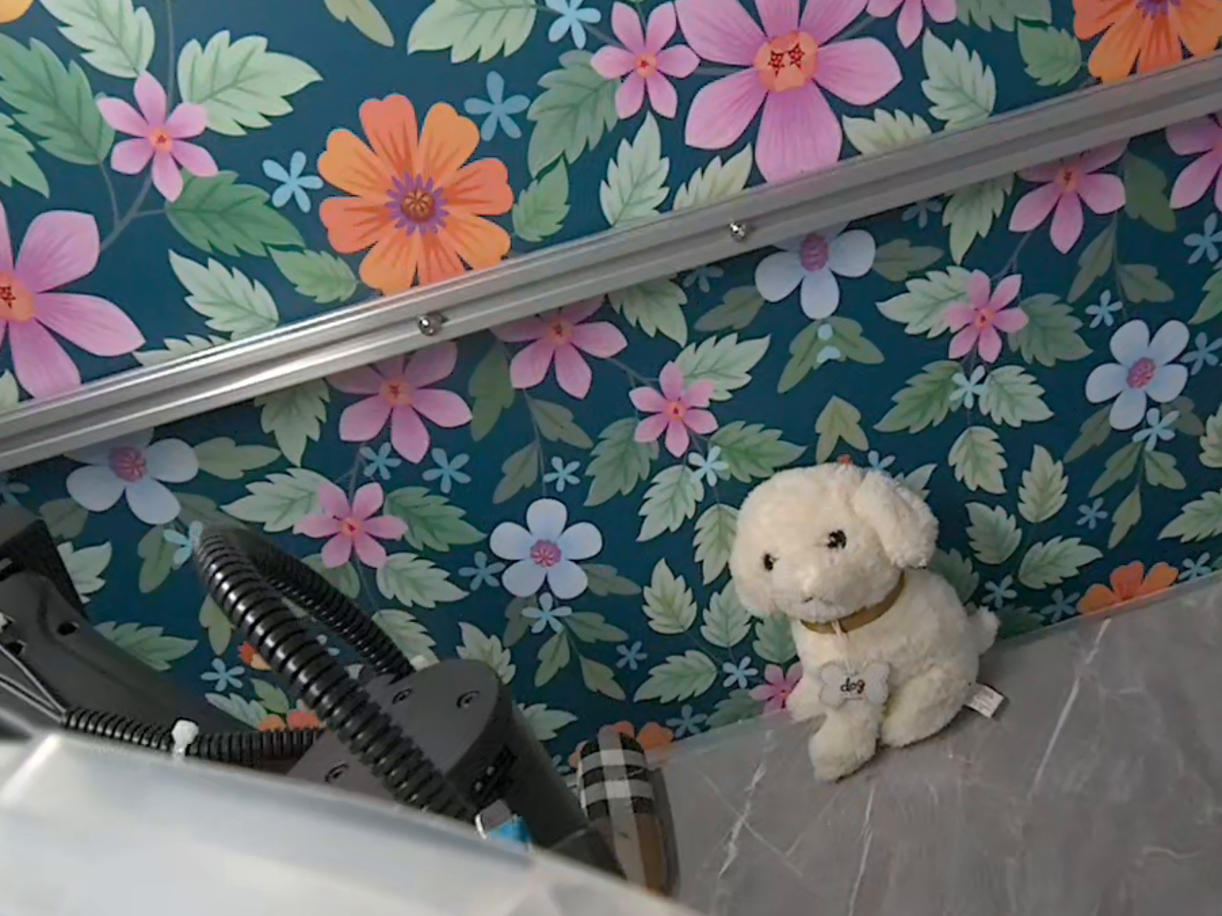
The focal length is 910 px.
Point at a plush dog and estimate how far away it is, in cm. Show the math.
Position in the image: (837, 531)
Edge pixels: (800, 469), (926, 737)
Size in the image = sqrt((926 - 800)**2 + (737 - 469)**2) = 296 px
Actual size ~ 22.0 cm
Distance from the camera = focal length * actual size / size in the image = 910 * 22.0 / 296 = 67.6 cm
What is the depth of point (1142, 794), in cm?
65.9
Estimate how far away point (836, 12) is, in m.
0.562
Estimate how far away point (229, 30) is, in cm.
51.7
